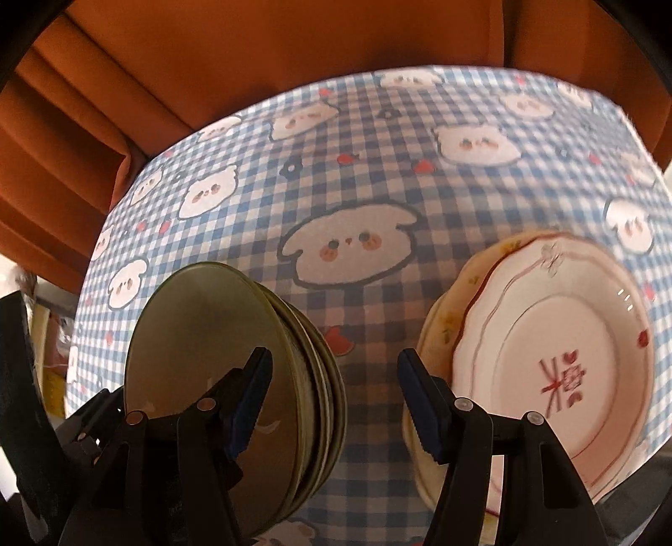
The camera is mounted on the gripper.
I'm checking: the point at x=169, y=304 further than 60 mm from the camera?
Yes
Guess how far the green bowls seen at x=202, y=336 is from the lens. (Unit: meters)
0.137
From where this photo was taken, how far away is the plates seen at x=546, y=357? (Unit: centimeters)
11.7
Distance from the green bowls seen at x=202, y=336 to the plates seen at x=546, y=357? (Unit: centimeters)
21.3
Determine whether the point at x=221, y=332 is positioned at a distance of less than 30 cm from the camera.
Yes
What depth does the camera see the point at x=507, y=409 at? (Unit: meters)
0.114
